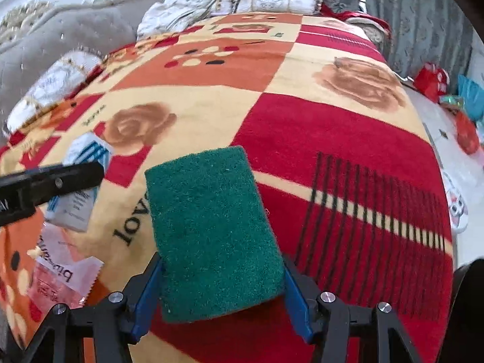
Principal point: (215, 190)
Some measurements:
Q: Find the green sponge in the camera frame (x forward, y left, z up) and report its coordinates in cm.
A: 11.1, 0.2, -1.6
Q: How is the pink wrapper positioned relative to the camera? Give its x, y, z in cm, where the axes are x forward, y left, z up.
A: 11.4, 11.5, -5.7
